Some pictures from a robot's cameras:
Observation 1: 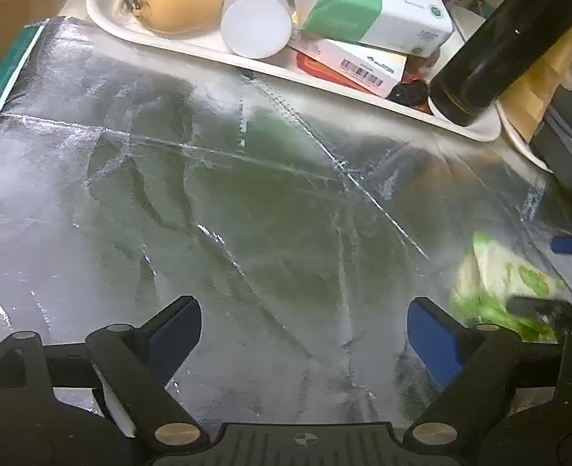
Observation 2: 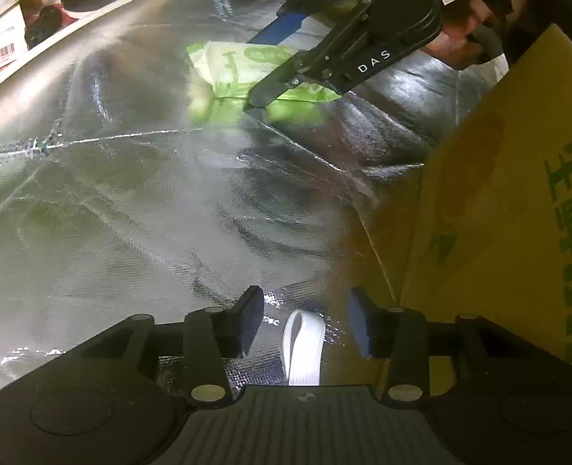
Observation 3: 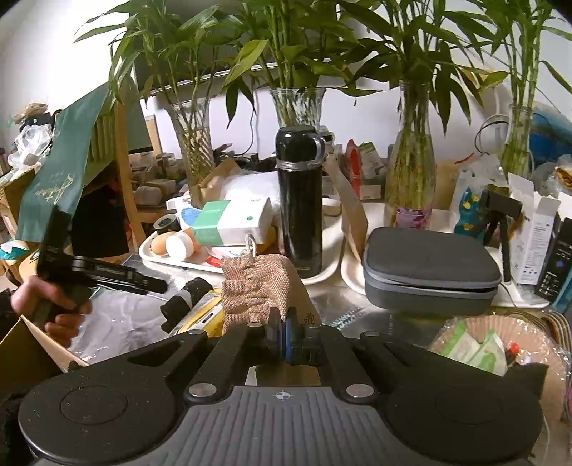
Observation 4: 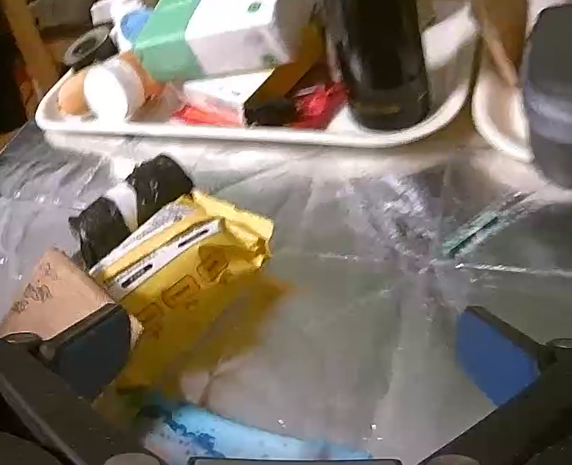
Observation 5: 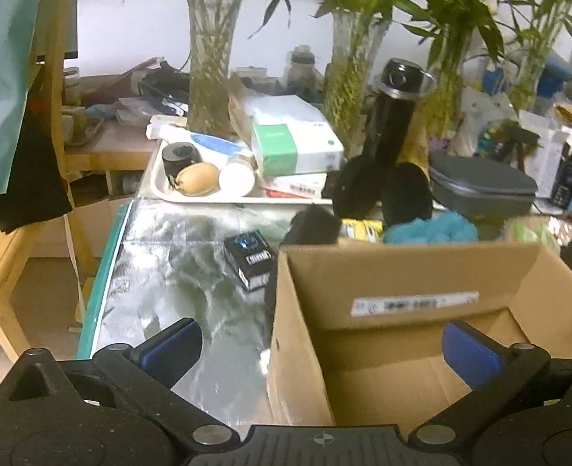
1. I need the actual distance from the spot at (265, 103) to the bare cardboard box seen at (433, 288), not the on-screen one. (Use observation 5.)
528 millimetres
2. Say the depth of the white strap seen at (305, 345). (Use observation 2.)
170 millimetres
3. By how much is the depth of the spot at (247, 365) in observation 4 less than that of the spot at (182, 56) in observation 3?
120 millimetres
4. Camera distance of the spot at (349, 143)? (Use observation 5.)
700 millimetres
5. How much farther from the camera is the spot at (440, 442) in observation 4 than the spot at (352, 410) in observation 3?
193 millimetres
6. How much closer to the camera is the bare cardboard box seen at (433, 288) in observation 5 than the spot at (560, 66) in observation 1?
63 millimetres
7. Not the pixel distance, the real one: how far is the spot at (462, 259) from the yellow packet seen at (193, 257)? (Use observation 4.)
153 millimetres
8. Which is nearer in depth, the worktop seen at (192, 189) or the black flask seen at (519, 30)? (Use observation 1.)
the worktop
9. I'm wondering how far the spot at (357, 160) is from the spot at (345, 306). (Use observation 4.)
121 millimetres
